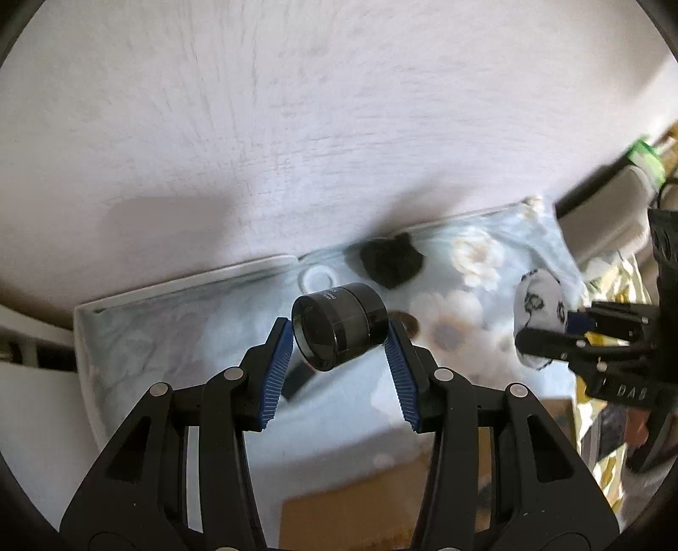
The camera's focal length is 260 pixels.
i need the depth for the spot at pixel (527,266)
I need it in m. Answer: 0.318m.
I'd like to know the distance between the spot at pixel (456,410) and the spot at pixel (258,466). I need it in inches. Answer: 9.2in.
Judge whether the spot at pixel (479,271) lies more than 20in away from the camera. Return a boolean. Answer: False
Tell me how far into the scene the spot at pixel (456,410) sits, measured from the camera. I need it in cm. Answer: 6.0cm.
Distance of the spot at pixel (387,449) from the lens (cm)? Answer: 22.8cm.
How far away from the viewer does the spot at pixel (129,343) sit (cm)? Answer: 20.3cm.
